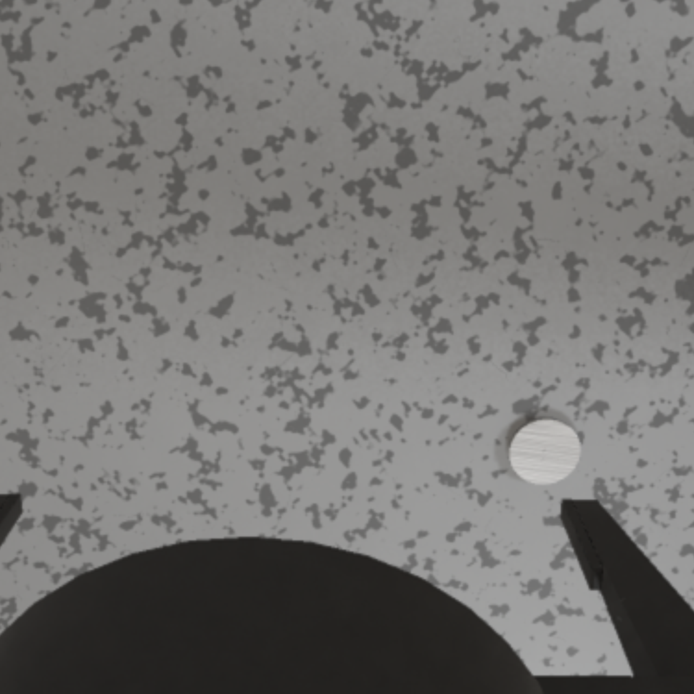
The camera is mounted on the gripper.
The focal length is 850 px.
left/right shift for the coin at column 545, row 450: right 3.0 in
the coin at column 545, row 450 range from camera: 11.3 in
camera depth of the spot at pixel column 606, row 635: 12.1 in
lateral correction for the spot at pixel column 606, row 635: right
